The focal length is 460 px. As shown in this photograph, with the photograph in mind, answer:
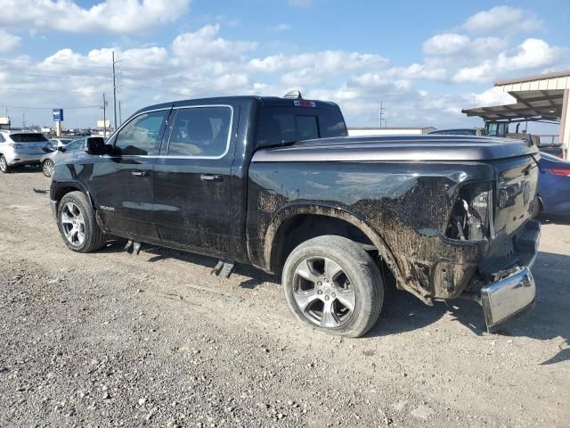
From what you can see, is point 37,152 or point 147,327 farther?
point 37,152

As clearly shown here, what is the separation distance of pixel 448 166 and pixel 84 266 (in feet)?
14.2

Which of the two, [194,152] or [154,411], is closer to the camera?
[154,411]

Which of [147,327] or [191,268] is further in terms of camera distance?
[191,268]

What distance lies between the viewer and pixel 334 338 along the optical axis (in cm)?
366

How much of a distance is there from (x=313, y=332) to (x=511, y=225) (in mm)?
1730

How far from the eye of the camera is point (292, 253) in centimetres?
381

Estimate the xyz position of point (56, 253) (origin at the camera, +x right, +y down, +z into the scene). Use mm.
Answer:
(-2965, 514, 6008)

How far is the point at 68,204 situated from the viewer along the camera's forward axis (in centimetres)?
595

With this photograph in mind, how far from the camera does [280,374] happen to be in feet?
10.3

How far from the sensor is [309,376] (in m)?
3.12

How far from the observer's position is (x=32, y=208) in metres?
9.59

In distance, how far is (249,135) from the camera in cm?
409

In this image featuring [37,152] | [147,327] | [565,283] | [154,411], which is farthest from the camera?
[37,152]

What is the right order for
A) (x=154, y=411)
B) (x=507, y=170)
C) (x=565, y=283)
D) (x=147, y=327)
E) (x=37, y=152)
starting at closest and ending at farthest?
(x=154, y=411)
(x=507, y=170)
(x=147, y=327)
(x=565, y=283)
(x=37, y=152)

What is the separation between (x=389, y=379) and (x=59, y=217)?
4.90 m

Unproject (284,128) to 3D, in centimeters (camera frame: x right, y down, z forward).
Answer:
(0, -82, 444)

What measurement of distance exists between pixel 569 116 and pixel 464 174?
53.2ft

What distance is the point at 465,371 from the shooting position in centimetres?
319

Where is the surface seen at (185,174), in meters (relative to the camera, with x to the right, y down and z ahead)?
(-0.95, -0.38, 4.45)

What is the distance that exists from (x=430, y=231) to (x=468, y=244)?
24cm

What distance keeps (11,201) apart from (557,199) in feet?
36.9

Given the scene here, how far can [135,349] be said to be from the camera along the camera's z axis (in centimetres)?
346
